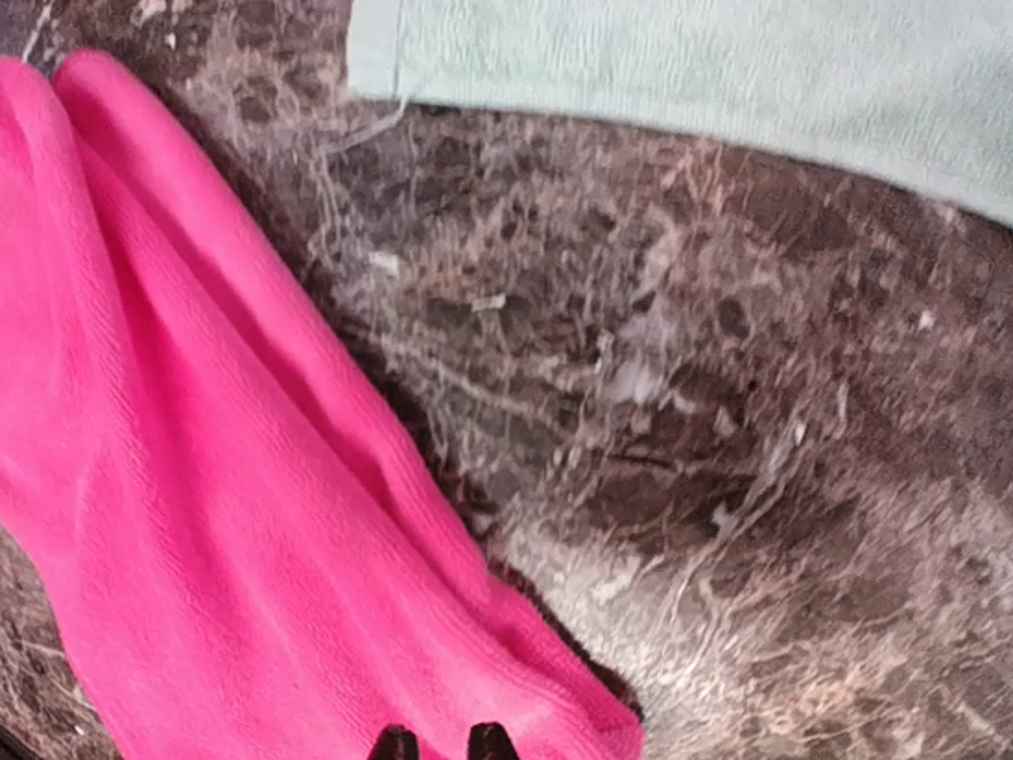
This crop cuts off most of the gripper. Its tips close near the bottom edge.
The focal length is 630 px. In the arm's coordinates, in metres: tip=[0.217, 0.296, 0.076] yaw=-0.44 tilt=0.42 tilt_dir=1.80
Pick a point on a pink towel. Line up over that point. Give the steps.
Pink towel: at (268, 585)
Spot straight below the gripper: (508, 611)
Gap right in the image: about -0.064 m
Gap up in the image: about 0.003 m
Image right, in the arm's axes = (cos(yaw), sin(yaw)) = (cos(-0.44), sin(-0.44)) = (0.905, -0.426)
Image up, in the arm's axes = (-sin(yaw), cos(yaw)) = (0.426, 0.905)
Move = gap right * image right + gap up * image up = -0.064 * (0.905, -0.426) + 0.003 * (0.426, 0.905) = (-0.057, 0.030) m
New position = tip + move = (0.217, 0.296) + (-0.057, 0.030) = (0.160, 0.326) m
Distance to move = sqrt((-0.057)^2 + 0.030^2) = 0.064 m
Lined up already (within 0.02 m)? 0.064 >= 0.02, so no
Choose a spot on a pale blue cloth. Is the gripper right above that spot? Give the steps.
Pale blue cloth: at (908, 85)
Spot straight below the gripper: (508, 611)
Gap right in the image: about 0.103 m
Gap up in the image: about 0.133 m
Image right, in the arm's axes = (cos(yaw), sin(yaw)) = (cos(-0.44), sin(-0.44)) = (0.905, -0.426)
Image up, in the arm's axes = (-sin(yaw), cos(yaw)) = (0.426, 0.905)
Move = gap right * image right + gap up * image up = 0.103 * (0.905, -0.426) + 0.133 * (0.426, 0.905) = (0.150, 0.076) m
New position = tip + move = (0.217, 0.296) + (0.150, 0.076) = (0.367, 0.372) m
Distance to move = sqrt(0.150^2 + 0.076^2) = 0.168 m
Lined up (within 0.02 m)? 0.168 >= 0.02, so no
